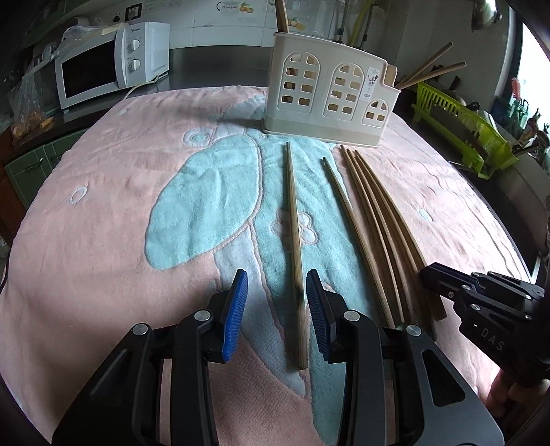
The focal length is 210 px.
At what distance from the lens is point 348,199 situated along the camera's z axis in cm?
20.9

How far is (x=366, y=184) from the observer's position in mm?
220

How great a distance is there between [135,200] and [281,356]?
17.5 cm

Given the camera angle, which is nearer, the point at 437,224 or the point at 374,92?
the point at 437,224

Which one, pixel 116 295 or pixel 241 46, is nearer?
pixel 116 295

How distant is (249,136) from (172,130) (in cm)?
11.6

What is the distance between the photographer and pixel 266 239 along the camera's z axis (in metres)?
0.161

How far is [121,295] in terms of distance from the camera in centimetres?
10.8

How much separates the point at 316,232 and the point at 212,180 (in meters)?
0.108

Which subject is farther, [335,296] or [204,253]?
[204,253]

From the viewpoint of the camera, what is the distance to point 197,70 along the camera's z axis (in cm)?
70.7

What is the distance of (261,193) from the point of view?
19.3cm

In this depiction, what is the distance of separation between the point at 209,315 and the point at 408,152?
41.5cm

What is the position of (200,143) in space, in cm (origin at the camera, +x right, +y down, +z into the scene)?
(-9.6, -9.8, 24.0)

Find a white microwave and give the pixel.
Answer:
(110, 65)

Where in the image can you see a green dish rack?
[461,126]

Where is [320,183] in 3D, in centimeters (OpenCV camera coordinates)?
(4.5, -4.0, 21.5)

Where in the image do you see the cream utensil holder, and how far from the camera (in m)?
(329, 100), 0.241 m

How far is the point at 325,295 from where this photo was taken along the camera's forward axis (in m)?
0.092

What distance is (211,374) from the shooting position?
9.2cm
